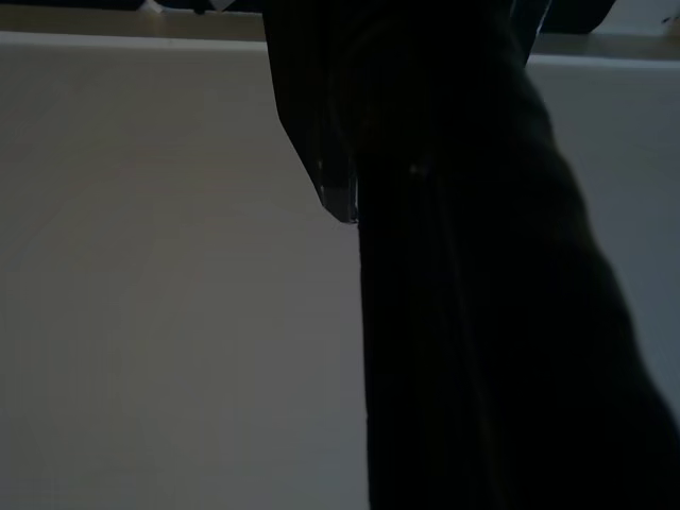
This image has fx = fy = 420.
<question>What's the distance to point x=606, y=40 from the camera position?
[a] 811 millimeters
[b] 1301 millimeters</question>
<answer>a</answer>
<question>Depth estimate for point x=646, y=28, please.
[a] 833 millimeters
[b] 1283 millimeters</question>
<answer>a</answer>
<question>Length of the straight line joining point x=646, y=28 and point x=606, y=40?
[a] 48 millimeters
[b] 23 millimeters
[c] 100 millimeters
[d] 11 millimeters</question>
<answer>c</answer>
